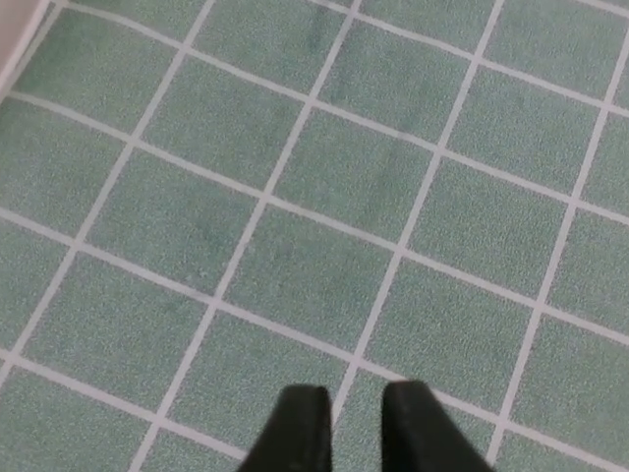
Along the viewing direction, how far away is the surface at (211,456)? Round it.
Approximately 27cm
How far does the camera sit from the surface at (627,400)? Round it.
Approximately 28cm
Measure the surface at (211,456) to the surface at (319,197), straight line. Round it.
Approximately 9cm
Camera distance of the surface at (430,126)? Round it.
Approximately 31cm
